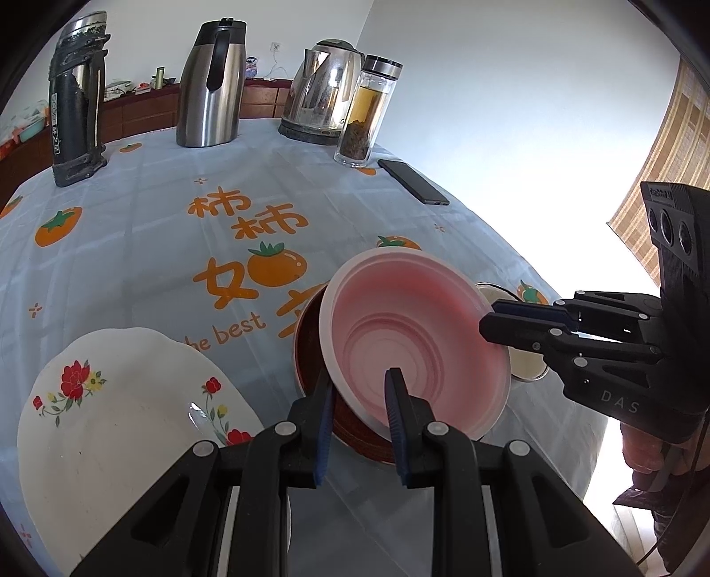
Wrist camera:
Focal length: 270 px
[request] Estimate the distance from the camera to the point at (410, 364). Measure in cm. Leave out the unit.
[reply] 17.2
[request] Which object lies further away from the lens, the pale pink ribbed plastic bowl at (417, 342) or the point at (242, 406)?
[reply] pale pink ribbed plastic bowl at (417, 342)
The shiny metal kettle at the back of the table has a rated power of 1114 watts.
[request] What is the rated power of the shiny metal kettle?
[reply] The kettle's rated power is 1114 watts.
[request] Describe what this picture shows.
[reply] Black grippers are near a tilted pink bowl on a table with a patterned tablecloth, with a floral white dish in front and flasks, a kettle and a phone further back.
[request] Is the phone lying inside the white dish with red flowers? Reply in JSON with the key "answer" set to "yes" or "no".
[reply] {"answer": "no"}
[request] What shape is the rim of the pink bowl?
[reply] Round
